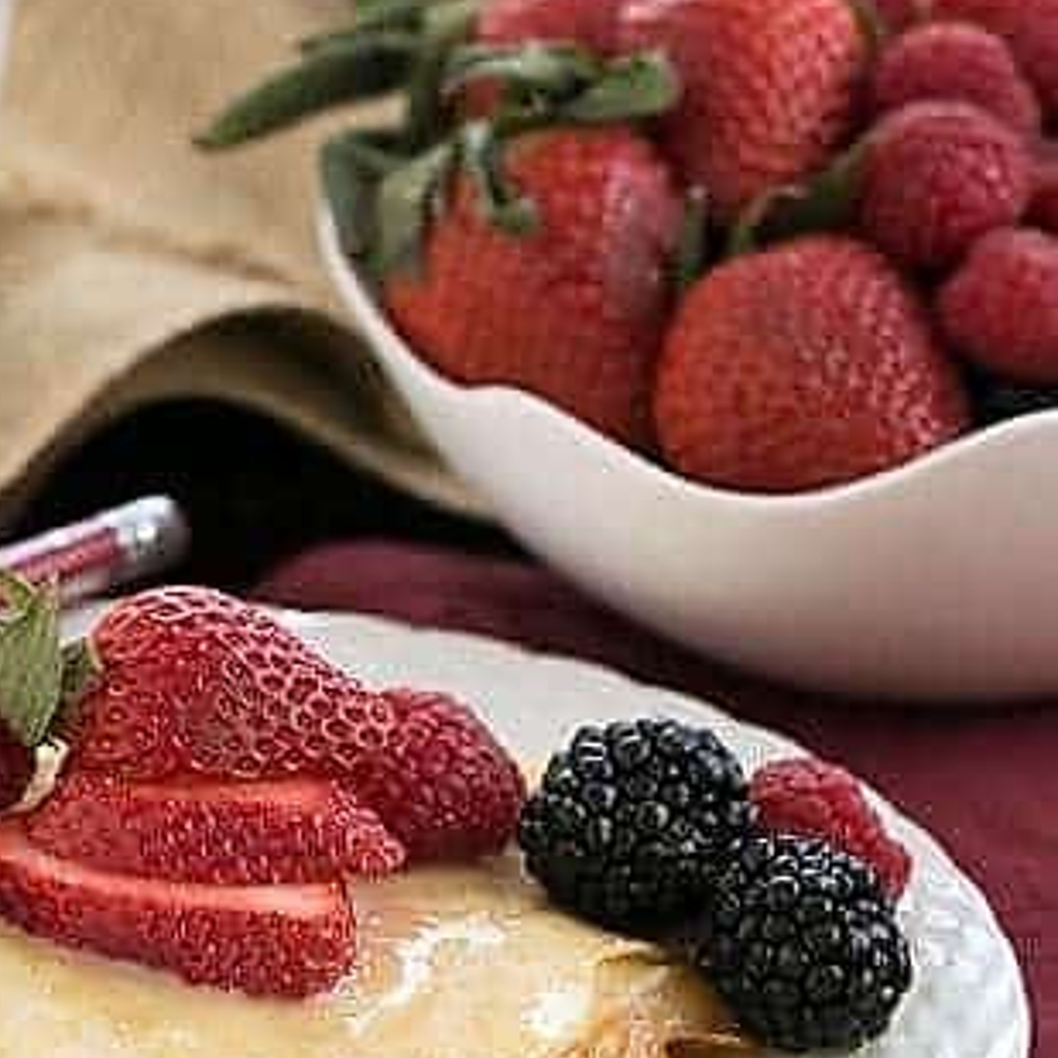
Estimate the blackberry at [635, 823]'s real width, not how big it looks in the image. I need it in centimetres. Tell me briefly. Looks like 3 cm.
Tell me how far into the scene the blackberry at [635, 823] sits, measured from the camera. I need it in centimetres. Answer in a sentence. The blackberry at [635, 823] sits about 70 cm away.
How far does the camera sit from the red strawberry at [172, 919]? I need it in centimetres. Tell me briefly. Somewhere near 68 cm.
